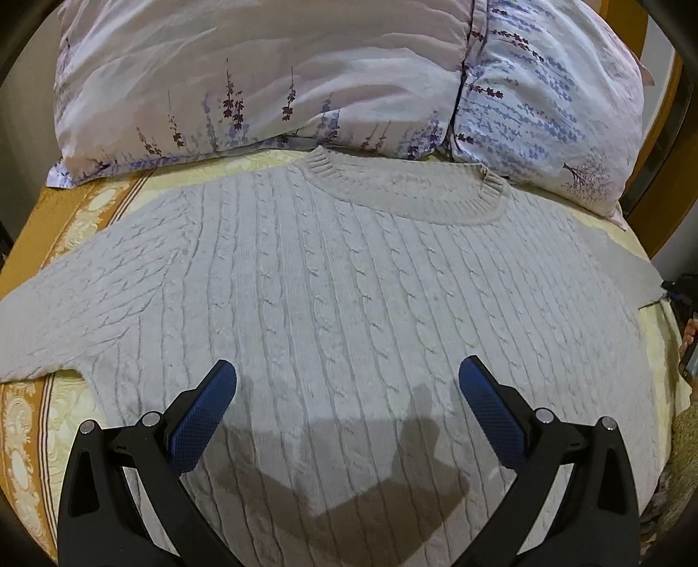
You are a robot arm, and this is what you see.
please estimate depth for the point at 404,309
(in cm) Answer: 16.1
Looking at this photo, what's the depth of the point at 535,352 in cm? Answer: 15.2
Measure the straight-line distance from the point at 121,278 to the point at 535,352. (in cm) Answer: 29.7
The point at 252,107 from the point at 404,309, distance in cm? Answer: 22.5
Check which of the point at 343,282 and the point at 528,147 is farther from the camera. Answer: point at 528,147
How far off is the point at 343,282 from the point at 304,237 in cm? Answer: 4.5
